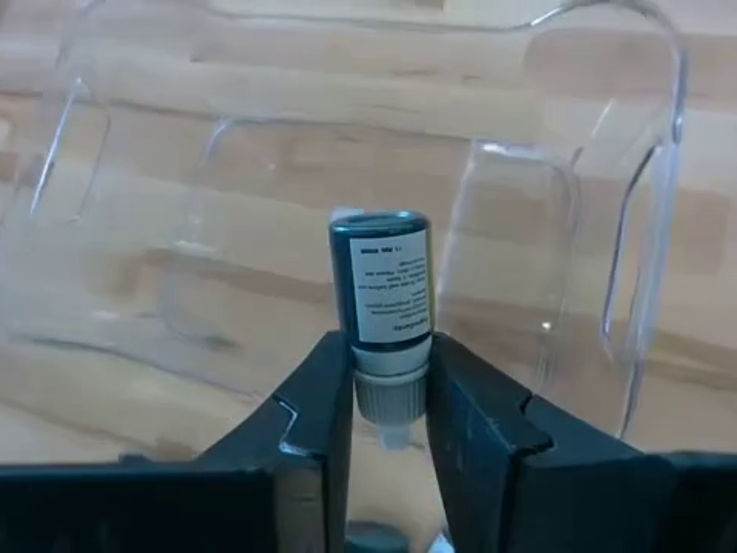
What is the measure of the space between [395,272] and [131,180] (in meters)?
0.297

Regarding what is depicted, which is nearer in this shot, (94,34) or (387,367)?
(387,367)

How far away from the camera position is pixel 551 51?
286mm

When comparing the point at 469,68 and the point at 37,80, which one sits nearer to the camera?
the point at 469,68

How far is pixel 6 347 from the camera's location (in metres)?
0.325

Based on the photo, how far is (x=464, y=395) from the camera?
76 millimetres

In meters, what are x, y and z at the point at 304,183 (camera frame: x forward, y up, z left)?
(0.302, 0.056, 0.039)

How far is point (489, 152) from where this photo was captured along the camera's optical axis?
11.11 inches

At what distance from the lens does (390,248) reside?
8.9 centimetres

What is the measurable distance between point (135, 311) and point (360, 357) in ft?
0.846

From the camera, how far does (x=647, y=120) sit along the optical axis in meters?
0.268

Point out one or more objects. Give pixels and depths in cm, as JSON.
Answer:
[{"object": "white label", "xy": [383, 300], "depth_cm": 9.2}]

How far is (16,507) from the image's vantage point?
34 mm

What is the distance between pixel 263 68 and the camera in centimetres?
32.4

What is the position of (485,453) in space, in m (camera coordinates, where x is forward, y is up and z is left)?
(0.068, -0.024, -0.016)

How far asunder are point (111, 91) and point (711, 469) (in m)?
0.402

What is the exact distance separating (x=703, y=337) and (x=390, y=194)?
17.2 centimetres

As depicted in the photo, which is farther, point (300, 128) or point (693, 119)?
point (300, 128)
